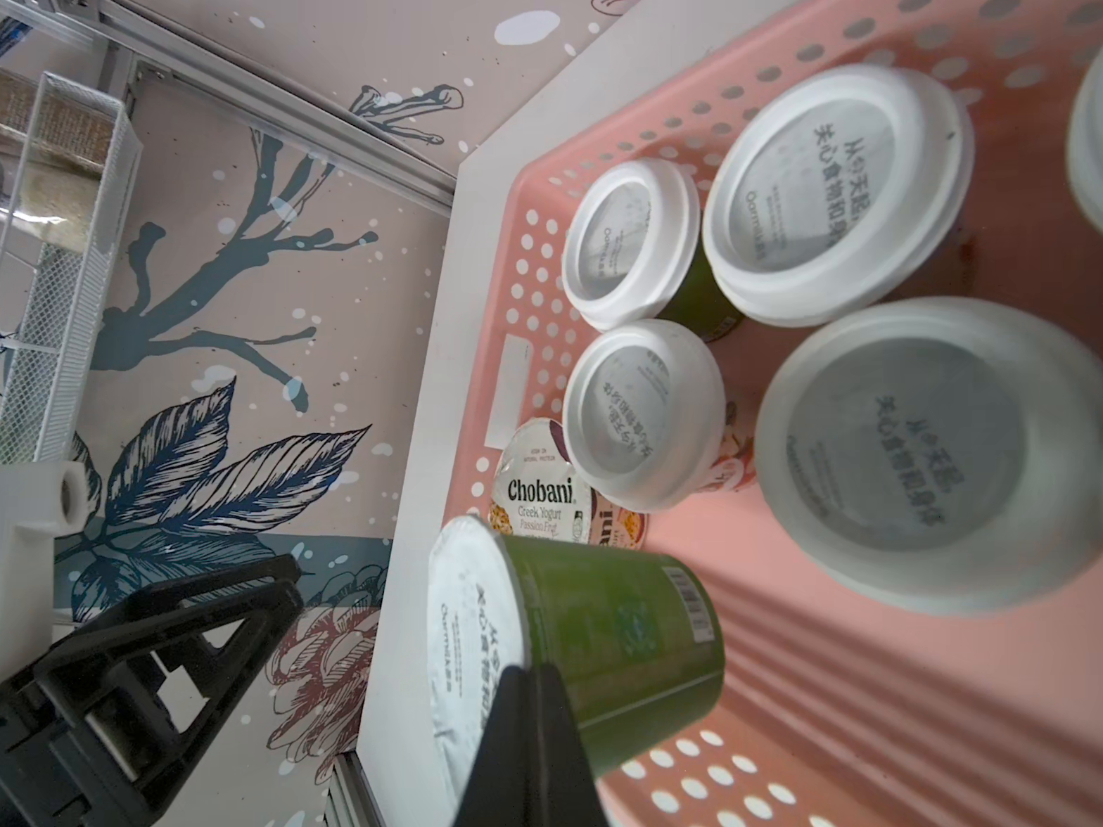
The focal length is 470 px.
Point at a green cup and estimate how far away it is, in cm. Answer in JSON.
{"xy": [609, 613], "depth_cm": 10.5}
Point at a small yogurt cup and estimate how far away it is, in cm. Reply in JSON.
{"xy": [843, 177], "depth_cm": 13.7}
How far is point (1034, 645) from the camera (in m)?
0.141
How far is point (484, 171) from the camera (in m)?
0.547
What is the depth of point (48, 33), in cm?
43.1
